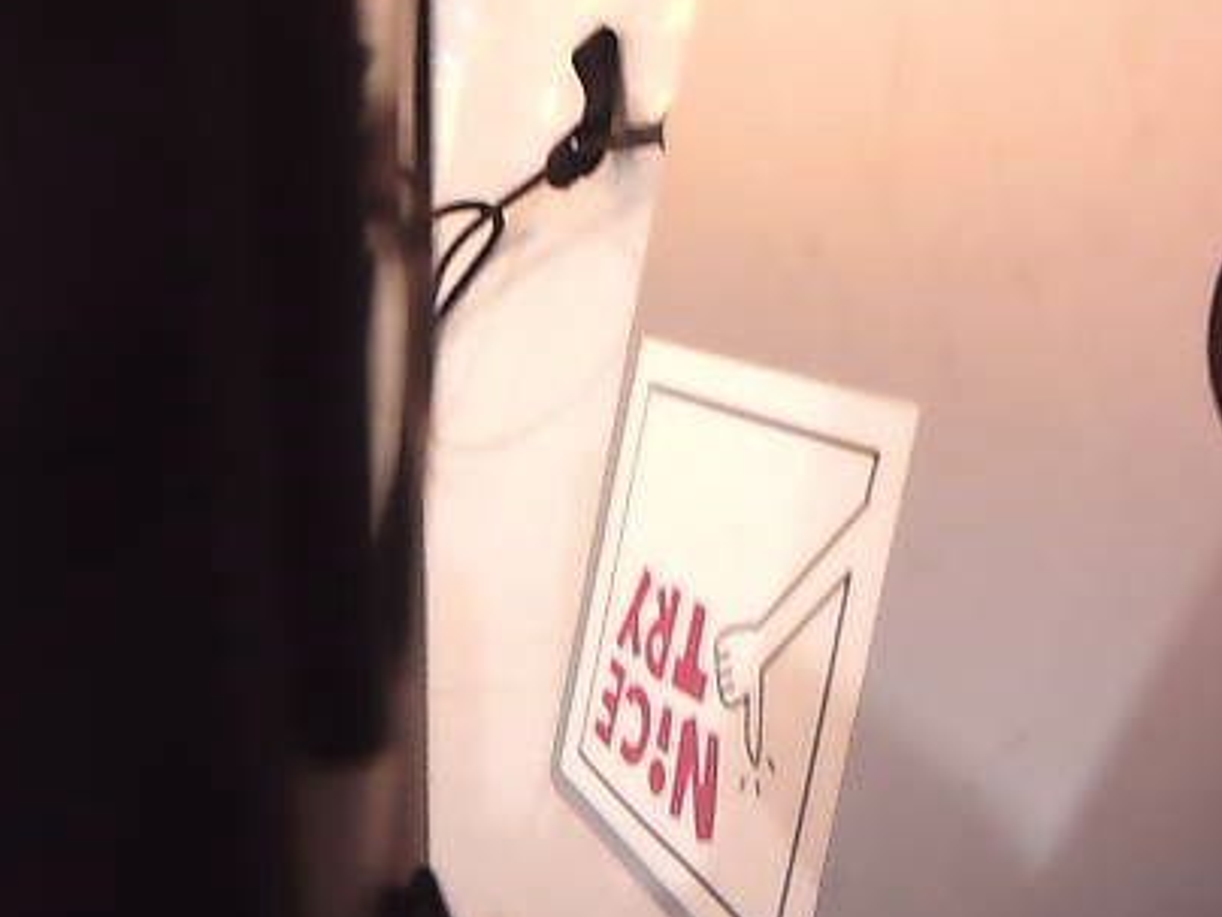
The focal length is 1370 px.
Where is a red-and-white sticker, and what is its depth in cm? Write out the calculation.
Pixel: (760, 479)
Edges: (670, 898), (779, 374)
Size in pixels = sqrt((779 - 670)^2 + (898 - 374)^2) = 535 px
Actual size: about 9.1 cm
Depth = focal length * actual size / size in pixels = 1370 * 9.1 / 535 = 23.3 cm
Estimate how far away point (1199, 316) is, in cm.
14.8
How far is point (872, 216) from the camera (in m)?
0.206
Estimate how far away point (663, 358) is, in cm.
26.5
